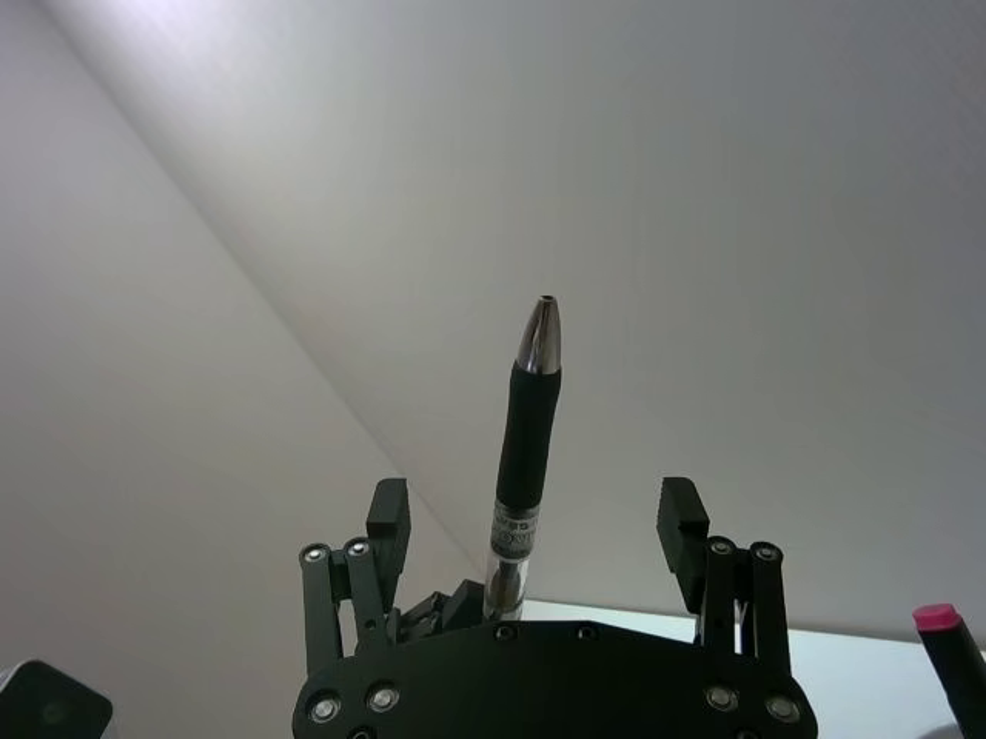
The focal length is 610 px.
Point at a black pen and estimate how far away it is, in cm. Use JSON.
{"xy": [535, 376], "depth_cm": 14.2}
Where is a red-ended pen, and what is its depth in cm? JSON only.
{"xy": [943, 631], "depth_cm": 20.5}
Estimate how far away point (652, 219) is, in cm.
35.6
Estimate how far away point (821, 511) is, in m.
0.393
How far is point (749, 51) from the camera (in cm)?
26.7
